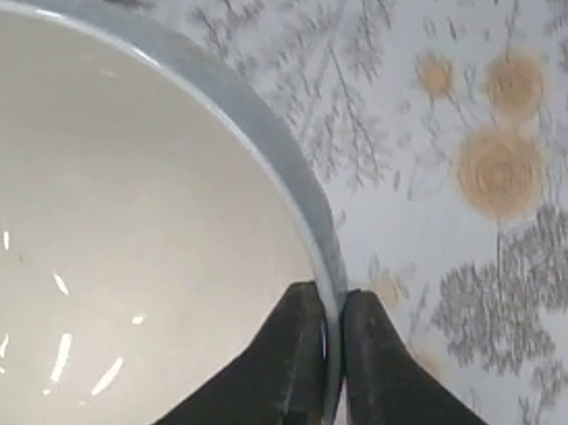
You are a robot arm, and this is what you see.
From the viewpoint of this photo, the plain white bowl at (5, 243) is 19 cm away.
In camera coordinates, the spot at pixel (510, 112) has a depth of 38 cm.
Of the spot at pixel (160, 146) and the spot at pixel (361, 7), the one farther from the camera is the spot at pixel (361, 7).
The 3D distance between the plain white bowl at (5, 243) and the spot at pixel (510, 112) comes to 26 cm.
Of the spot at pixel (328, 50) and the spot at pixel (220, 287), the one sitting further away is the spot at pixel (328, 50).
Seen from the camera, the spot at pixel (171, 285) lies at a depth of 20 cm.
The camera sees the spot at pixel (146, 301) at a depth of 20 cm.
